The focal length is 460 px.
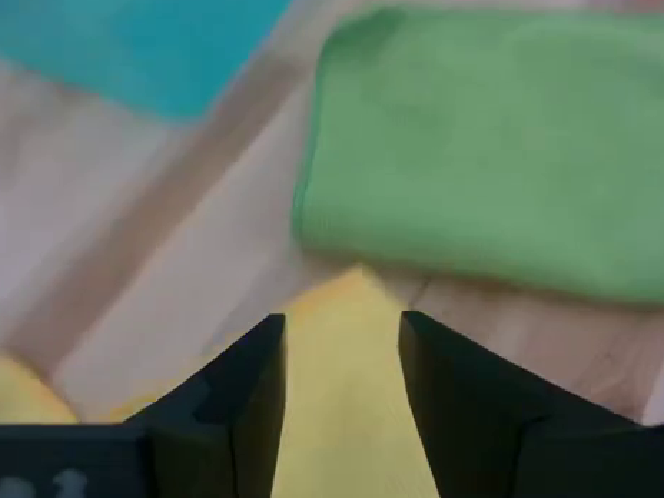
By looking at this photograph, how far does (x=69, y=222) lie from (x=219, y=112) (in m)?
0.086

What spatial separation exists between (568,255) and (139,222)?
0.558 ft

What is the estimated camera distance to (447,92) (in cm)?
21.4

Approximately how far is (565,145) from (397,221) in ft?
0.262

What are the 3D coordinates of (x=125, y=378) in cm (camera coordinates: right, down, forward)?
(-7.6, 4.7, 16.3)

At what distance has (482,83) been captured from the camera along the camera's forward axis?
0.215 metres

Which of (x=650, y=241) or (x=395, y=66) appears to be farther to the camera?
(x=395, y=66)

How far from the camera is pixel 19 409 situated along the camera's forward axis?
159mm

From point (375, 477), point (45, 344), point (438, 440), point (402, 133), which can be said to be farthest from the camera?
point (402, 133)

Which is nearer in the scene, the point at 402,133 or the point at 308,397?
the point at 308,397

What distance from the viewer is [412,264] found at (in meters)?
0.170

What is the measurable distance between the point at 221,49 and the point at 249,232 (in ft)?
0.344

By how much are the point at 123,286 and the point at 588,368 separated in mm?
170

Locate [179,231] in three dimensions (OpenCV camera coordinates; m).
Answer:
(-0.064, -0.008, 0.191)

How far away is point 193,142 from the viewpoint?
8.38 inches

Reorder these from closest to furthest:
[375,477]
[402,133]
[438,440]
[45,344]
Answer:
[438,440], [375,477], [45,344], [402,133]

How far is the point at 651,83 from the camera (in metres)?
0.206

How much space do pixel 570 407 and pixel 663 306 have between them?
4.97 inches

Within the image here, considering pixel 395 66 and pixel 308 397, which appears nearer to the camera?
pixel 308 397

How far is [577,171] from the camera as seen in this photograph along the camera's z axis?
18.9cm

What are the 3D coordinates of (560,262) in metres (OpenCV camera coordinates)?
(0.081, 0.005, 0.171)

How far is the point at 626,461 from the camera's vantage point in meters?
0.043

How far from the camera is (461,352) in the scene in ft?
0.272
